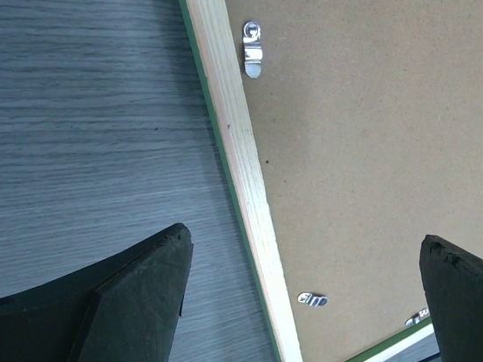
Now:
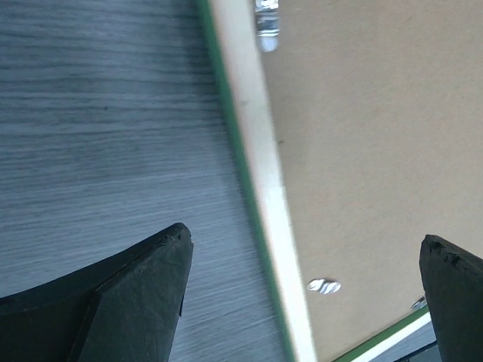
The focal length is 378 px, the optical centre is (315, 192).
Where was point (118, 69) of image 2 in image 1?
[168, 97]
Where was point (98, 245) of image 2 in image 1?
hidden
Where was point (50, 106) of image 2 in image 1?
[112, 129]
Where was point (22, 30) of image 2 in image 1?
[93, 67]
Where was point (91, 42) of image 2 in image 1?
[147, 75]
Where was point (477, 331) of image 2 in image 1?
on the gripper
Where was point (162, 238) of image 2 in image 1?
on the gripper
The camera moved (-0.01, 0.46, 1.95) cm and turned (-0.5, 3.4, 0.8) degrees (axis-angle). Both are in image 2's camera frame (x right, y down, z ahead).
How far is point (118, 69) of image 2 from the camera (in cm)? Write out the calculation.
Match in image 1: (168, 97)
Lens distortion: small
With the camera's turn undone = (168, 97) rotated by (0.5, -3.4, -0.8) degrees = (140, 93)
Parallax in y = 93 − 69 = 24 px
Pixels from centre = 93 − 192 = -99 px
Depth = (focal length × move down − pixels from centre × move ahead) / parallax = (378 × 0.46 − (-99) × 1.95) / 24 = (173.88 − (-193.05)) / 24 = 366.93 / 24 = 15.3 cm
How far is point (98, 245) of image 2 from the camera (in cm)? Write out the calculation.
Match in image 1: hidden, so can't triangulate
Depth by eye ≈ 17.6 cm
